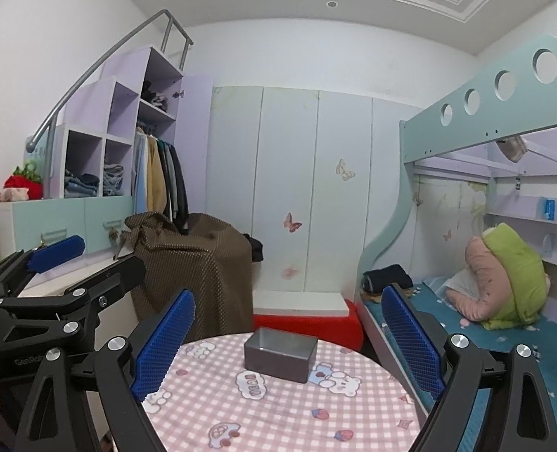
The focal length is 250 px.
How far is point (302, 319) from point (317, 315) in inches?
4.04

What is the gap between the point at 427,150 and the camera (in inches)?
49.84

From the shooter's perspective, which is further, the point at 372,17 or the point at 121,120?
the point at 372,17

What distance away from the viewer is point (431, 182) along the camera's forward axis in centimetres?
167.3

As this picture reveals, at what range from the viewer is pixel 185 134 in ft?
5.417

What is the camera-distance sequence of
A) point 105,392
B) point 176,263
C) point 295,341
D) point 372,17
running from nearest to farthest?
point 105,392
point 295,341
point 176,263
point 372,17

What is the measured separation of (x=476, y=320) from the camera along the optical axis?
1.064 meters

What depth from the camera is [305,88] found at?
5.500 feet

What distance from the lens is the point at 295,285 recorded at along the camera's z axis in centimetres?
183.1

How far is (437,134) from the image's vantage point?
112.7cm

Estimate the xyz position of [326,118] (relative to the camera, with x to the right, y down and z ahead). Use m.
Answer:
(0.338, -0.768, 1.686)

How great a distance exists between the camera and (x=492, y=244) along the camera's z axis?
1.157 m

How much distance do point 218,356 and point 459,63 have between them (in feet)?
9.102

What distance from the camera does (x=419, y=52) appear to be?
5.181ft

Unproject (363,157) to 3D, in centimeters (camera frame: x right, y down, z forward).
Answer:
(59.9, -48.7, 170.1)

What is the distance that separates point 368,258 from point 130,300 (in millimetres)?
1546

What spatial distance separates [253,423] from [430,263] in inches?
73.64

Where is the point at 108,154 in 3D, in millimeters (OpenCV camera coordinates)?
(-953, -398, 1158)

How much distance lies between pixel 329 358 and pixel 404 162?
154.6 cm

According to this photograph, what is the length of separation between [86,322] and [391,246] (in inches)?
75.12

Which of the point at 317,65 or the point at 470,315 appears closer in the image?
the point at 470,315

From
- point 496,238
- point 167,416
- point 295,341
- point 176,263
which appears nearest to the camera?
point 167,416

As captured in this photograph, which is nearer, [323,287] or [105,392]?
[105,392]
